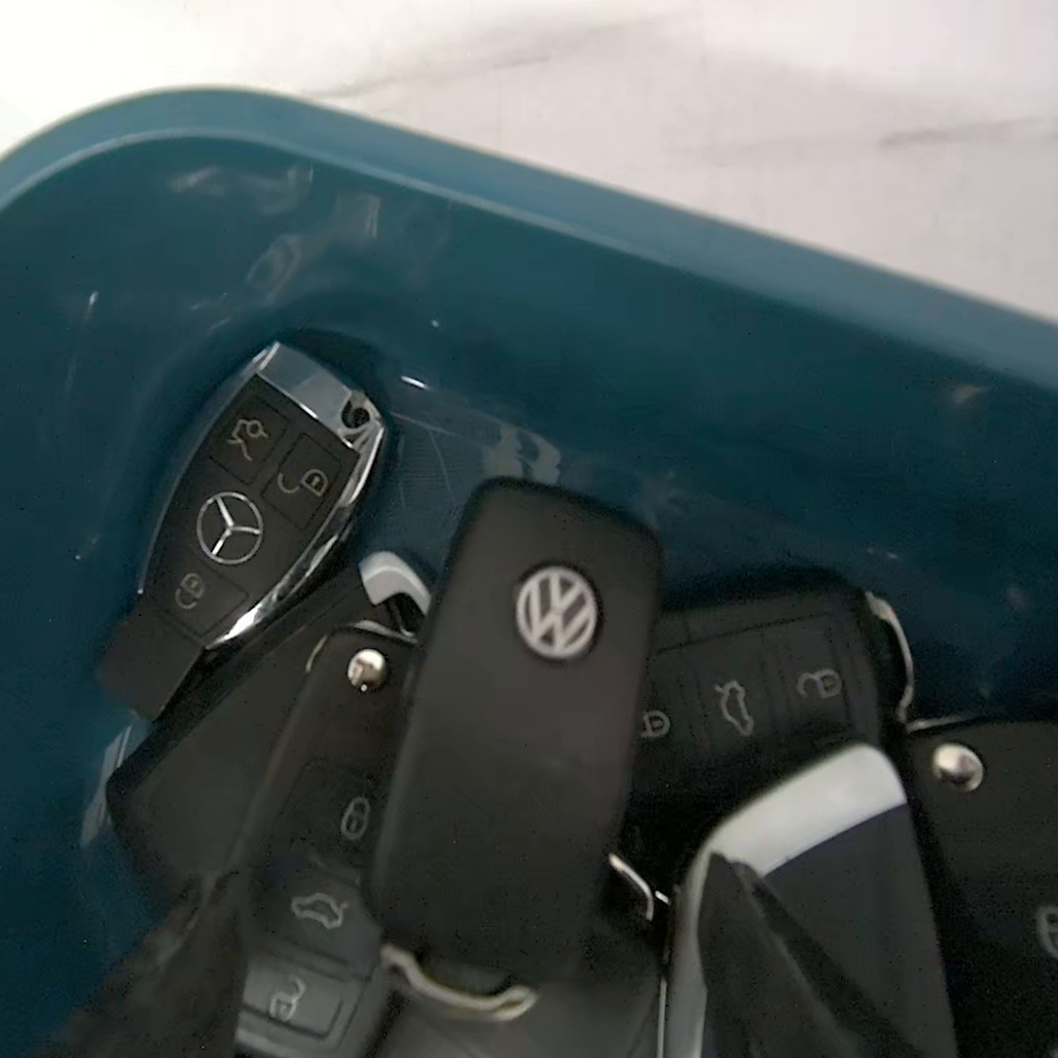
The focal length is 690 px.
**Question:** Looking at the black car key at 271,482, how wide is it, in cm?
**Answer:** 3.1cm

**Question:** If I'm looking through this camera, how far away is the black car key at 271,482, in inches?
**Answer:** 5.0in

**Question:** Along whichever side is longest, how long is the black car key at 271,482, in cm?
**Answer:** 6.4cm

